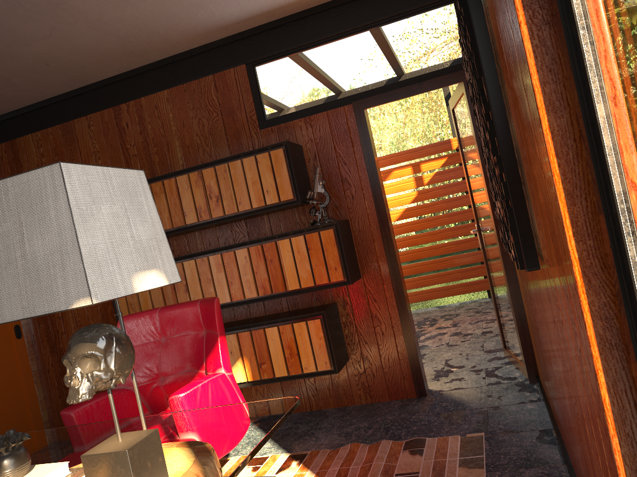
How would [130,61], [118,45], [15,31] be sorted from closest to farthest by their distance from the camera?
[15,31] < [118,45] < [130,61]

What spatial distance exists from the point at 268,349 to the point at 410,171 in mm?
3809

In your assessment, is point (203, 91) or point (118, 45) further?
point (203, 91)

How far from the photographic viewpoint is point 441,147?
21.4ft

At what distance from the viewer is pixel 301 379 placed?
146 inches

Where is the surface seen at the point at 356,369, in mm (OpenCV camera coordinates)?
(246, 857, 3609)

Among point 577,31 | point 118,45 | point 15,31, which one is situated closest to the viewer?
point 577,31

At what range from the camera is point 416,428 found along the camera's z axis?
9.82 feet

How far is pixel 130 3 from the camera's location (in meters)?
2.97

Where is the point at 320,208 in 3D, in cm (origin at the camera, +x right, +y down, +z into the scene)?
(1, -19, 340)

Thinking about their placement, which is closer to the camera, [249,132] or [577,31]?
[577,31]

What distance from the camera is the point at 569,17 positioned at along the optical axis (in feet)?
3.13

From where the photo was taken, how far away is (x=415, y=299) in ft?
22.0

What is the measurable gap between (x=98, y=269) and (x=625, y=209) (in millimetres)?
929

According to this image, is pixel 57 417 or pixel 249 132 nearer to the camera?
pixel 249 132

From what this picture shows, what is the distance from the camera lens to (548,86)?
1.02 metres

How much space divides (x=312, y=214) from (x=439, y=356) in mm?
1779

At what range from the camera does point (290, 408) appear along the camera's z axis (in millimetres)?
1675

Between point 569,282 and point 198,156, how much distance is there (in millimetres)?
3102

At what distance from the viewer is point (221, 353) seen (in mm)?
2461

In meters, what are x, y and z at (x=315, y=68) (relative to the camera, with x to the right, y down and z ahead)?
(-0.02, -1.11, 3.59)

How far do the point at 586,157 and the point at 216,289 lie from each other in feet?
9.14

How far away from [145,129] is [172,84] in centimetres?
38
